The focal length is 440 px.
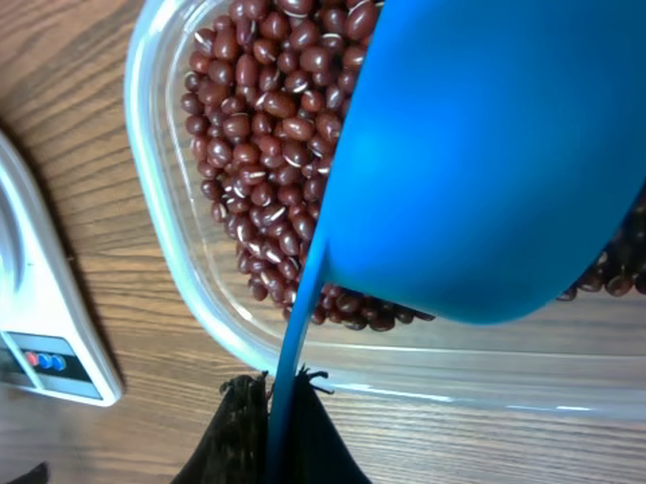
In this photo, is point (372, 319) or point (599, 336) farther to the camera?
point (599, 336)

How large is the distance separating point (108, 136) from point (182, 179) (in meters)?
0.119

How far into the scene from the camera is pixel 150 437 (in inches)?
11.88

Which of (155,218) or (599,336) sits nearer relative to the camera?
(155,218)

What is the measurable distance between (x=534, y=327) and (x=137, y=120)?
0.159 metres

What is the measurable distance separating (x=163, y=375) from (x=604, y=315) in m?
0.235

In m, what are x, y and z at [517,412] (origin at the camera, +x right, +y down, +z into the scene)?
(0.082, 0.072, 0.192)

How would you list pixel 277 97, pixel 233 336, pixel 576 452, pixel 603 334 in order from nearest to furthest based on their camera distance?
pixel 277 97
pixel 233 336
pixel 603 334
pixel 576 452

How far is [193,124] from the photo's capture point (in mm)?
119

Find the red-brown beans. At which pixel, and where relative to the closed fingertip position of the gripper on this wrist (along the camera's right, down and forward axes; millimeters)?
(265, 121), offset (-6, -66, 18)

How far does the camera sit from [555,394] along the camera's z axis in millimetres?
184

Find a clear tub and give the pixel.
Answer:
(199,253)

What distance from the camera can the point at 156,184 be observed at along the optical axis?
119mm

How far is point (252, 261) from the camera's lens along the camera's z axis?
13.0cm

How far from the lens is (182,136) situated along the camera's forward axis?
120mm

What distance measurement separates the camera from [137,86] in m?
0.108

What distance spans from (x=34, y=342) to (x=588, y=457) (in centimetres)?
31.3

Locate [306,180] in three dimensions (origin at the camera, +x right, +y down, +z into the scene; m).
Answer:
(-0.005, -0.016, 0.116)

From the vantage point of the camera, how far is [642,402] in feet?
0.567

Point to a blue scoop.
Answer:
(502, 160)
